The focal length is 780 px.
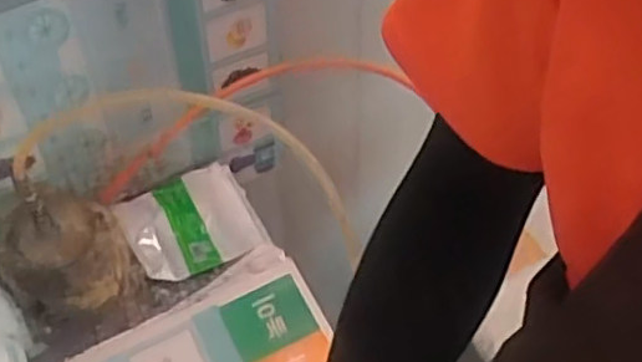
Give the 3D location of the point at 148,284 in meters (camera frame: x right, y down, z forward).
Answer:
(-0.186, 0.112, 0.837)

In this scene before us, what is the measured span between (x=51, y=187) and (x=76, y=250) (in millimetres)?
118

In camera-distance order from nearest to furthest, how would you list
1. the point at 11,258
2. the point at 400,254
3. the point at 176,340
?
the point at 400,254 → the point at 11,258 → the point at 176,340

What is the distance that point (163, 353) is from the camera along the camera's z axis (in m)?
0.808

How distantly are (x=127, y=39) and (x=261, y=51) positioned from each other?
16.0 centimetres

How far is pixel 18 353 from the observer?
2.602 feet

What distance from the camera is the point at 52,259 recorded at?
0.752m

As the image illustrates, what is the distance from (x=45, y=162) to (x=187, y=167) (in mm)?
197

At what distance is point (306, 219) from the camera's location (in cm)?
112.4

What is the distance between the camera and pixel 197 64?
2.714ft

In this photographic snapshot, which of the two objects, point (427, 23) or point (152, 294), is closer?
point (427, 23)

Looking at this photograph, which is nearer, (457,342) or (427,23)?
(427,23)

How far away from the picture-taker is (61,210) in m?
0.770

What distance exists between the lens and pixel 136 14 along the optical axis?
2.446 feet

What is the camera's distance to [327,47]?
886 millimetres

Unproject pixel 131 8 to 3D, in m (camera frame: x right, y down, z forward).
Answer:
(-0.181, -0.165, 0.736)

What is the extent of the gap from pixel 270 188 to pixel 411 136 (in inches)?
8.67

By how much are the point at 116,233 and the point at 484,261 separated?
40.9cm

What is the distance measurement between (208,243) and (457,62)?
0.539 metres

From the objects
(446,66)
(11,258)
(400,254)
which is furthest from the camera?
(11,258)

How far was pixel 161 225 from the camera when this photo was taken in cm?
89.6

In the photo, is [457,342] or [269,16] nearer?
[457,342]

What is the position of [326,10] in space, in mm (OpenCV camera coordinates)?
(6, -188, 859)
